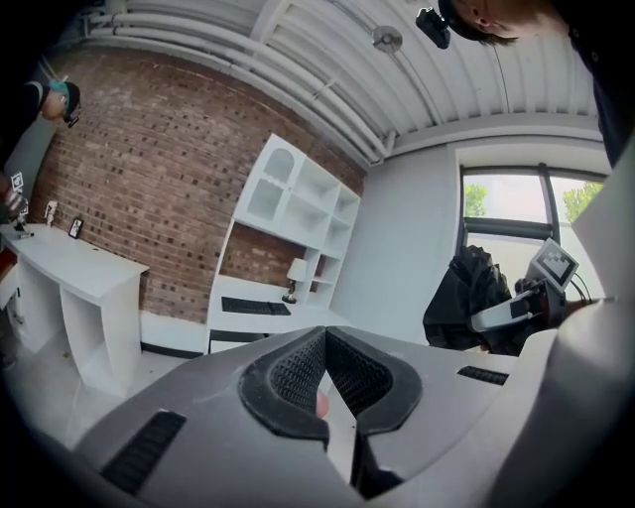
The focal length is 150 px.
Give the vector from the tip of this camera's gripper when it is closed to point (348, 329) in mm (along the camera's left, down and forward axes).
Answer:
(-12, 3, -8)

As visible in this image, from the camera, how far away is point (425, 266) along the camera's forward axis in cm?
109.3

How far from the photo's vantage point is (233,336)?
761mm

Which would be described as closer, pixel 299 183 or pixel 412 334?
pixel 412 334

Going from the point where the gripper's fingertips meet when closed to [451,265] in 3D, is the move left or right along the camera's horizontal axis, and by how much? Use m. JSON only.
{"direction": "right", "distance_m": 0.211}

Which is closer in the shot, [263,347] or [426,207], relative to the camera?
[263,347]

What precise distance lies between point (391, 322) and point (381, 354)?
4.433 ft

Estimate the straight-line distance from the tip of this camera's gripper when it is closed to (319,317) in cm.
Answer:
108.1

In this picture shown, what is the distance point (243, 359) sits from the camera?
6.2 centimetres

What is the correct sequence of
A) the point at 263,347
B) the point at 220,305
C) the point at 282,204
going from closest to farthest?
the point at 263,347
the point at 220,305
the point at 282,204

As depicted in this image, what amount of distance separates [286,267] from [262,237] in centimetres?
36.4

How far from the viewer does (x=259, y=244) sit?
123.6 centimetres

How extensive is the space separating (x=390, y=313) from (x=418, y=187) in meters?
1.255

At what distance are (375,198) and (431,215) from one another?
27.57 inches

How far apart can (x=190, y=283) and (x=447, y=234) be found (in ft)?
6.828

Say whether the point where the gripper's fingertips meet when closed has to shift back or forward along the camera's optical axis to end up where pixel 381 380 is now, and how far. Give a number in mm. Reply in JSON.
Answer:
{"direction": "back", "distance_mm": 54}

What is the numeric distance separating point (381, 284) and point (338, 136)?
159.9 centimetres

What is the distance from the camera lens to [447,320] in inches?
6.90

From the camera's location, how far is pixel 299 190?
1288 millimetres

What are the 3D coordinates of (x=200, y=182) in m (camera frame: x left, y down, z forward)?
(0.906, -0.532, 0.887)

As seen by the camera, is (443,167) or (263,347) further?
(443,167)

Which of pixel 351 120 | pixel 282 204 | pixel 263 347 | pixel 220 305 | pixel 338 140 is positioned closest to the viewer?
pixel 263 347

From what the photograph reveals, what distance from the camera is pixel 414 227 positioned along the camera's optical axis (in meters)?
1.244

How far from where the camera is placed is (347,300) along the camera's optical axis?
5.131 feet

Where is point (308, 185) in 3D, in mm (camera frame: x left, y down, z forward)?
(128, -637, 1335)

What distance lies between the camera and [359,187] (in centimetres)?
184.9

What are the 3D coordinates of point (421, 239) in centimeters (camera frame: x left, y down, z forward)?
(-86.9, -11.6, 117.4)
